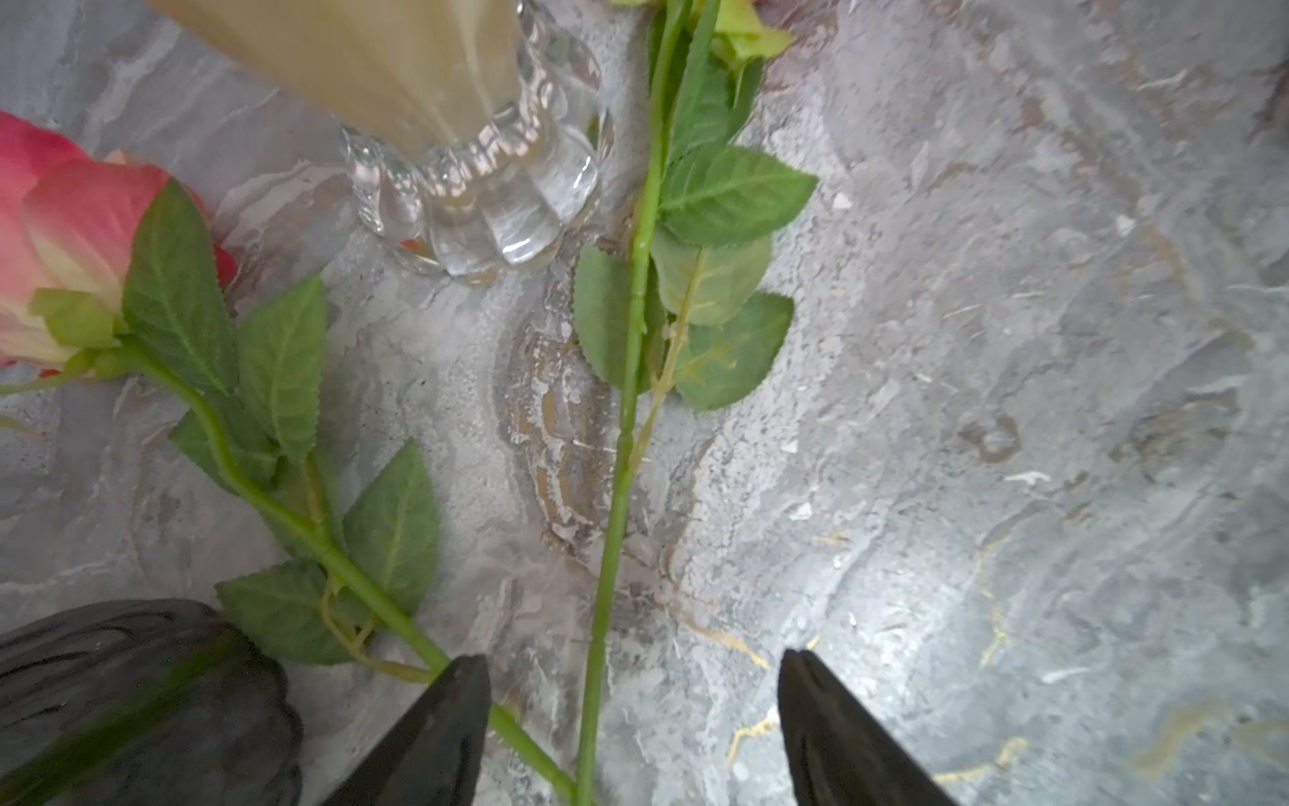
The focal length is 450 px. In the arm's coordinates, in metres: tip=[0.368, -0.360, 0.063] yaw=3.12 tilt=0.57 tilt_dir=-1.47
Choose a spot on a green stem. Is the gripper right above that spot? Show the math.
Green stem: at (646, 211)
Going straight down, the gripper lands at: (645, 598)
Gap right in the image ≈ 0.002 m
Gap up in the image ≈ 0.109 m
Image right, in the arm's axes = (cos(yaw), sin(yaw)) = (cos(3.12), sin(3.12)) = (-1.000, 0.022)
Image up, in the arm's axes = (-sin(yaw), cos(yaw)) = (-0.022, -1.000)
Move = gap right × image right + gap up × image up = 0.002 × (-1.000, 0.022) + 0.109 × (-0.022, -1.000) = (-0.004, -0.109) m
Goal = tip + move = (0.368, -0.360) + (-0.004, -0.109) = (0.364, -0.469) m
Length of the move = √((-0.004)² + (-0.109)²) = 0.109 m
Lined up (within 0.02 m)? 0.109 ≥ 0.02, so no
